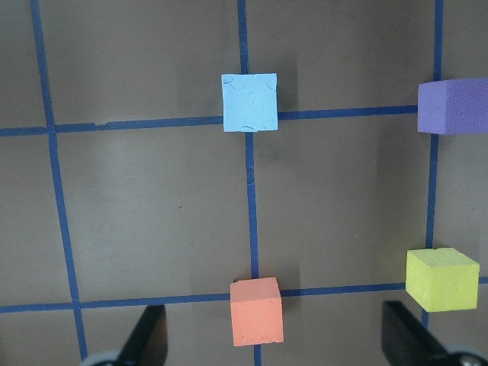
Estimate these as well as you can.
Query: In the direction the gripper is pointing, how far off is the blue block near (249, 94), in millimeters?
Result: 235 mm.
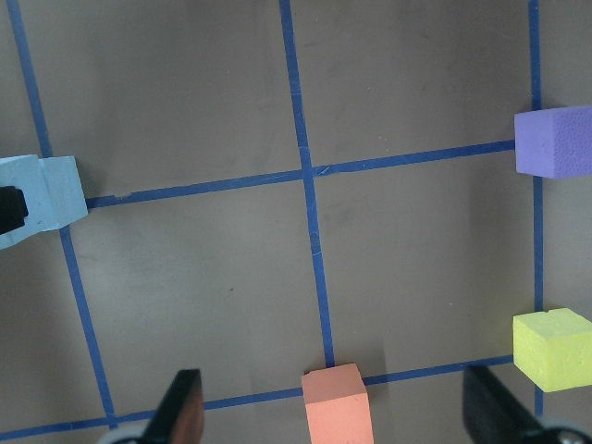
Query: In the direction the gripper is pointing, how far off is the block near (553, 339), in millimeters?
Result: 251 mm.
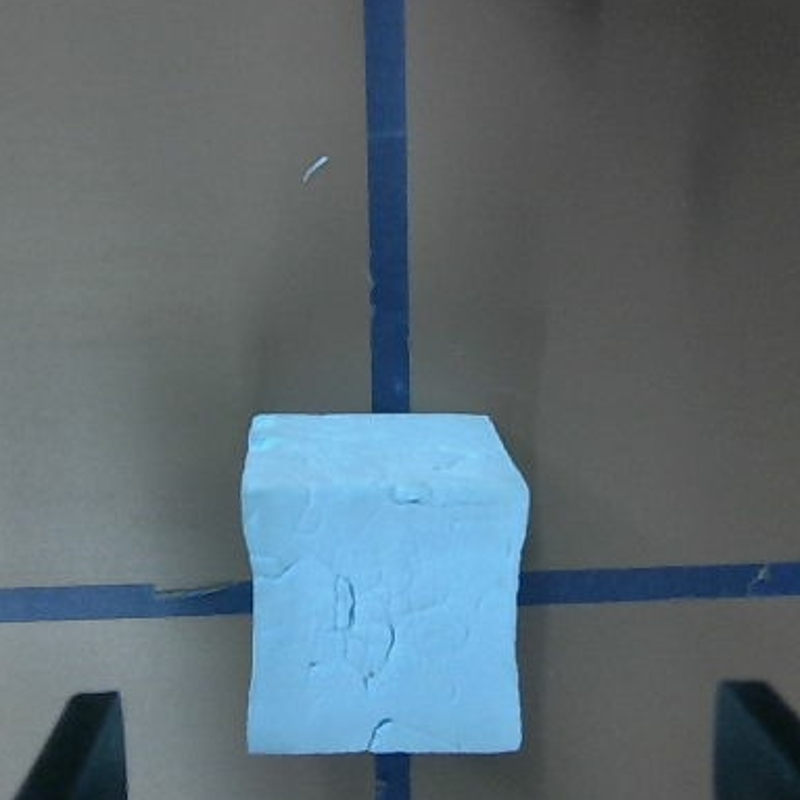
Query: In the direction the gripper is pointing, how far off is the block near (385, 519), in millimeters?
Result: 31 mm.
